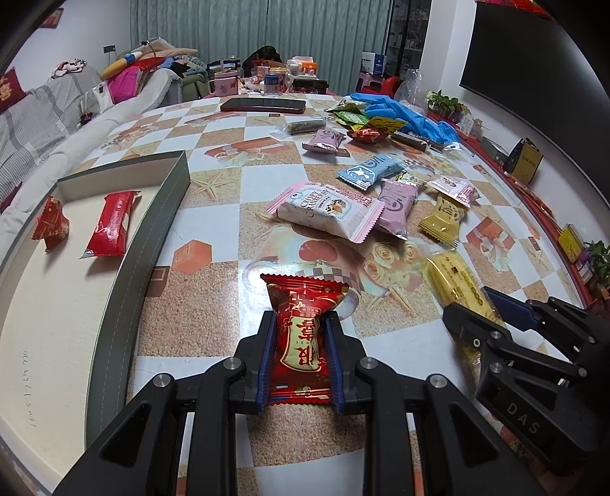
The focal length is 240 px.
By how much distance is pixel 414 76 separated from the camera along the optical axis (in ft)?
4.83

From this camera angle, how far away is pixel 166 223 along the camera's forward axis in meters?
0.16

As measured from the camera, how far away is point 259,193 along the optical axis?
201 mm

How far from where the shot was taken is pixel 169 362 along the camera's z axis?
10.7 centimetres

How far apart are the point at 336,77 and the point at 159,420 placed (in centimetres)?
348.2

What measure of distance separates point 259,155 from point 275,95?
1.032 feet

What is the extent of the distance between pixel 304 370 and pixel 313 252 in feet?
0.28

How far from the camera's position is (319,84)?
2.735ft

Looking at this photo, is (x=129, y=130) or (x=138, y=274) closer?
(x=138, y=274)

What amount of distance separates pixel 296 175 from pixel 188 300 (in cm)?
15.7

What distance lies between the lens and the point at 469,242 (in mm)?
186

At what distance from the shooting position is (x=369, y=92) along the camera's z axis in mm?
2024

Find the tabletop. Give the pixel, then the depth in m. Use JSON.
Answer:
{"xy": [214, 305], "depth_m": 0.132}

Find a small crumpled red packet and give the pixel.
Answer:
[50, 223]

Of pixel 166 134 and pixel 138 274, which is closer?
pixel 138 274

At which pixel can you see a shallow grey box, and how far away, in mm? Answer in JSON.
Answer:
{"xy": [140, 251], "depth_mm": 122}

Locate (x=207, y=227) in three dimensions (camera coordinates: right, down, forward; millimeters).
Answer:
(-72, -26, 171)

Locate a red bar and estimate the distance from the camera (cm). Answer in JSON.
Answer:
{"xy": [113, 223], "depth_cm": 14.0}

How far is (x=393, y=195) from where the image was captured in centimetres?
19.1

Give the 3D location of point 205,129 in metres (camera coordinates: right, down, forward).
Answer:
(-0.146, -0.204, 0.302)

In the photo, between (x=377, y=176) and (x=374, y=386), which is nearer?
(x=374, y=386)

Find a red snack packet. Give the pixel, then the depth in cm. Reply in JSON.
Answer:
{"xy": [302, 324], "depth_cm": 10.3}
